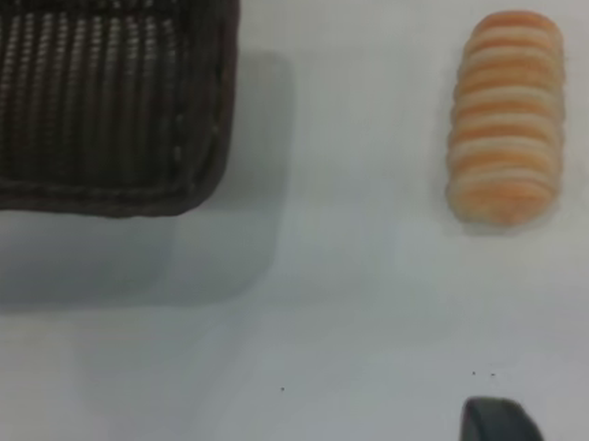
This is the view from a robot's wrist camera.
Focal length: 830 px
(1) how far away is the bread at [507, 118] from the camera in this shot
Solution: ~47.6cm
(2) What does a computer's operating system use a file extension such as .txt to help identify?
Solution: The type of file
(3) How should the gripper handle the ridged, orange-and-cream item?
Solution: Grip it gently across its narrow sides, since it may be soft and could get squashed.
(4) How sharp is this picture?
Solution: It is rather soft and slightly blurry, though the main objects are still easy to make out.
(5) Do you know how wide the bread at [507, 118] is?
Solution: ~6.5cm
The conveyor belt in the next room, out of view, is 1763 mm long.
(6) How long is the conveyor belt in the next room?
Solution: The conveyor belt is 1763 mm long.
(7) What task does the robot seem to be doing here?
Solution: It looks like it may be picking up the bread-like item and putting it in the basket.
